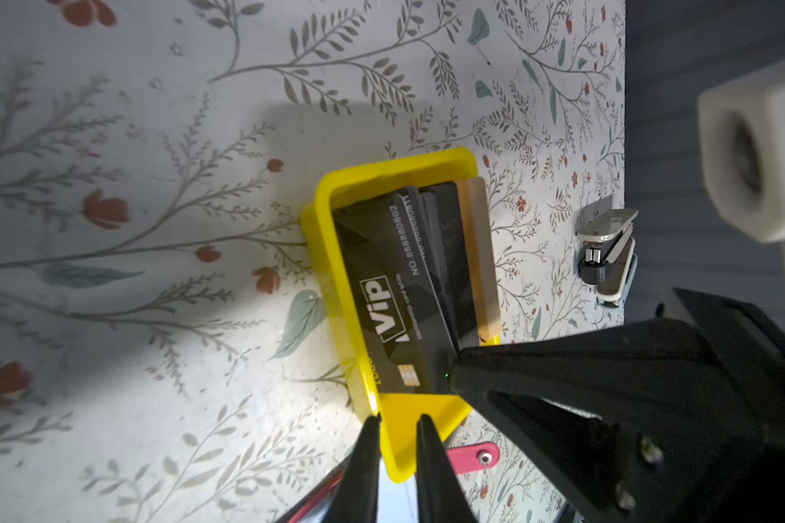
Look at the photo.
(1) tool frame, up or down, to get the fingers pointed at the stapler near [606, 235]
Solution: Go down.
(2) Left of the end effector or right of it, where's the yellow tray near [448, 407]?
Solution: Going by the photo, right.
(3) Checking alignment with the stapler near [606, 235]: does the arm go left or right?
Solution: The answer is right.
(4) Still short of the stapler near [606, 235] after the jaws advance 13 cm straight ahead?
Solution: yes
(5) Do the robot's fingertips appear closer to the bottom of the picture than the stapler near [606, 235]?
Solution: Yes.
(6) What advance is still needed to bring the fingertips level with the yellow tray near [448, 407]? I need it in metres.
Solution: Around 0.048 m to go.
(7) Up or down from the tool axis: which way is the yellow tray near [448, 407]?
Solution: Move the gripper down.
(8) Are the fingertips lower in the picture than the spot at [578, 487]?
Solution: No.
